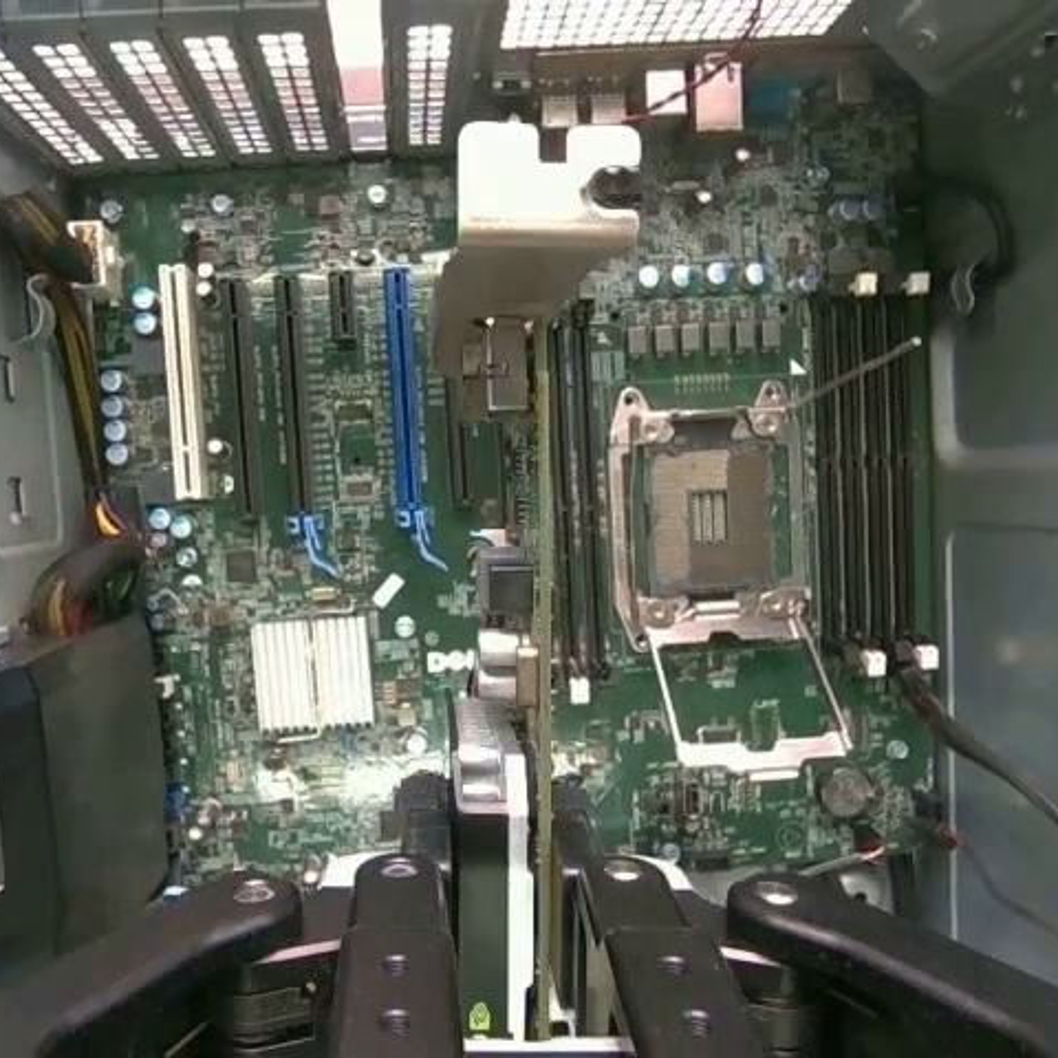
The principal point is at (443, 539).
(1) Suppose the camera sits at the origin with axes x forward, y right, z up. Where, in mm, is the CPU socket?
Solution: 337, 101, 23
